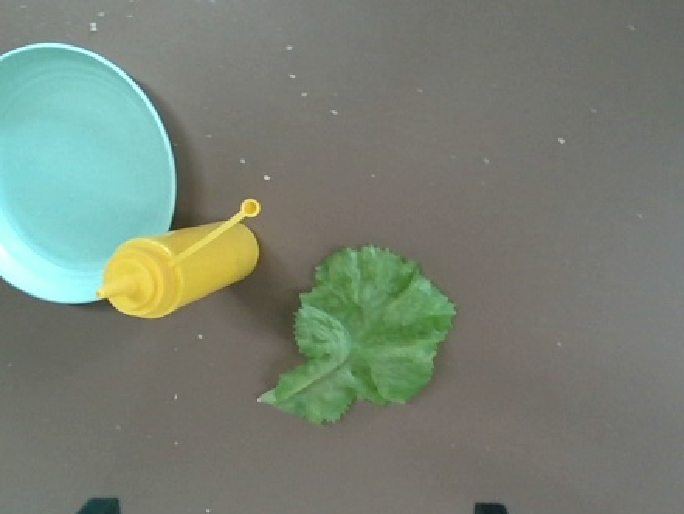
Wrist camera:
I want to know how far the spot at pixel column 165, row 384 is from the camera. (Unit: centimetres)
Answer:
About 50.7 centimetres
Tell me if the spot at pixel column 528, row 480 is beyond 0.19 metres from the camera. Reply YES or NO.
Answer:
YES
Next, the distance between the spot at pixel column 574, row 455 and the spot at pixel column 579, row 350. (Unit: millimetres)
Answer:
About 84 millimetres
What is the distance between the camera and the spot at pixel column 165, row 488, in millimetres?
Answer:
About 522 millimetres
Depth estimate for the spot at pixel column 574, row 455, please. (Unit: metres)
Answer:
About 0.451 metres
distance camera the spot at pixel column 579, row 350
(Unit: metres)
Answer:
About 0.440 metres
